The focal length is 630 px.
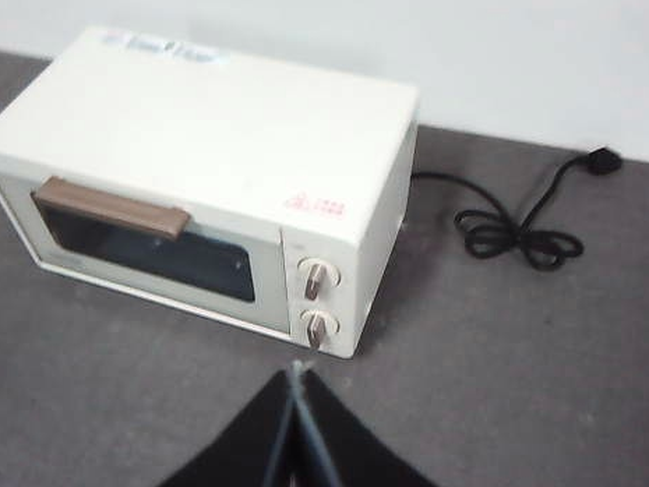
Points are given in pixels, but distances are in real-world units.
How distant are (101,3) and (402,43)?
41.9 centimetres

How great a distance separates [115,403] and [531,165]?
1.906ft

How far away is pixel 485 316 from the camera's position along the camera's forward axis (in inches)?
26.58

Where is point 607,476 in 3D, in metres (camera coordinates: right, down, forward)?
(0.251, 0.207, 0.566)

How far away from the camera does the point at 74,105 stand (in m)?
0.577

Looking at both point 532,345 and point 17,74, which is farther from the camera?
point 17,74

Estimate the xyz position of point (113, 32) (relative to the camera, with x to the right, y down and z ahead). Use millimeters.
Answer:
(-219, -219, 654)

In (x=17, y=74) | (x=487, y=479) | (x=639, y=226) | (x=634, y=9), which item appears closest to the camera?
(x=487, y=479)

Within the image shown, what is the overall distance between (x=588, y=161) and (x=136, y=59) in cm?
55.2

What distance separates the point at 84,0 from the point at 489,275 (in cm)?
65.7

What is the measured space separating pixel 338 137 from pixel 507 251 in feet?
0.947

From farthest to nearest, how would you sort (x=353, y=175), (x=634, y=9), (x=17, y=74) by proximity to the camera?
(x=17, y=74) > (x=634, y=9) > (x=353, y=175)

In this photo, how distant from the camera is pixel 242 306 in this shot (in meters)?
0.606

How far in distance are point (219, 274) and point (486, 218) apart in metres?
0.331

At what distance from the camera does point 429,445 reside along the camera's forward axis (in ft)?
1.906

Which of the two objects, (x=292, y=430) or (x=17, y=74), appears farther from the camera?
(x=17, y=74)

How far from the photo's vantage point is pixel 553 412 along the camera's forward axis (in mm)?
605

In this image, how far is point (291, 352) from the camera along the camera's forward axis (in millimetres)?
642

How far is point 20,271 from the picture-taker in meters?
0.704

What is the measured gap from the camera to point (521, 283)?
704 millimetres

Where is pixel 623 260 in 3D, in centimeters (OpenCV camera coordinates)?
(33.5, 1.9, 72.6)

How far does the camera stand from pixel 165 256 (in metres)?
0.582

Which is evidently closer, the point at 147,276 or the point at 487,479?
the point at 487,479
